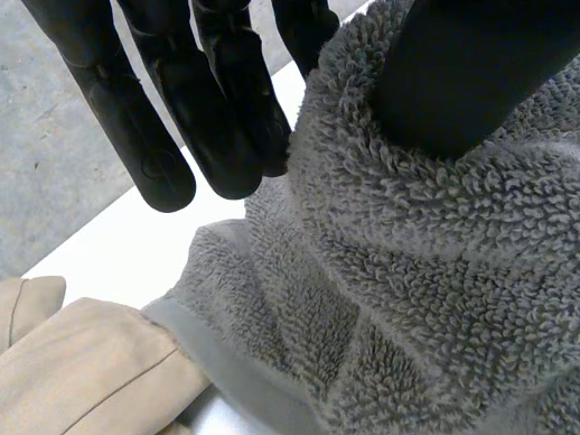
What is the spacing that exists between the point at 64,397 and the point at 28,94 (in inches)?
18.85

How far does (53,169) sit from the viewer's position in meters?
0.571

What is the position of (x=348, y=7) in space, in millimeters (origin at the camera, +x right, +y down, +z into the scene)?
(102, -364, 748)

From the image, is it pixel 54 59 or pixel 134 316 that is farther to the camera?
pixel 54 59

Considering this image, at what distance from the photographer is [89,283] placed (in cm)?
42.1

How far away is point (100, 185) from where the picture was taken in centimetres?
60.5

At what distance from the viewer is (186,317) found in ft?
0.728

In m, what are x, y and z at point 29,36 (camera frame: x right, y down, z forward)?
(-0.320, -0.223, 0.526)

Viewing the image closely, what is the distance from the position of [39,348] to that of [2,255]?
444 millimetres

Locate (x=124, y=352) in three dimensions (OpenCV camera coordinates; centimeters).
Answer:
(-7.8, 6.4, 20.9)

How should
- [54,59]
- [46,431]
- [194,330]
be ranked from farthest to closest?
[54,59] > [194,330] > [46,431]

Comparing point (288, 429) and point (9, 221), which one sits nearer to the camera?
point (288, 429)

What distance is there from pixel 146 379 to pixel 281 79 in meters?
0.538

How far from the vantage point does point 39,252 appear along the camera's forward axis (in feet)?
1.912

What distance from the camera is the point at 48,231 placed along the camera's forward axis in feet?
1.912

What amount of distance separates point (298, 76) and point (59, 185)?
35.4 cm

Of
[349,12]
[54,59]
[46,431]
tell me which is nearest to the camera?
[46,431]

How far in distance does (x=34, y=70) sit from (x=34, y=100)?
1.46 inches

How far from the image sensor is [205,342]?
0.692 feet

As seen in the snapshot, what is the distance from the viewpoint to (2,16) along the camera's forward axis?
50.9 cm

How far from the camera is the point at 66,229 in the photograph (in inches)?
23.38

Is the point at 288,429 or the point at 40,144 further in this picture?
the point at 40,144

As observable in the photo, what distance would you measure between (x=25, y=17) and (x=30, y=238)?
0.909 ft
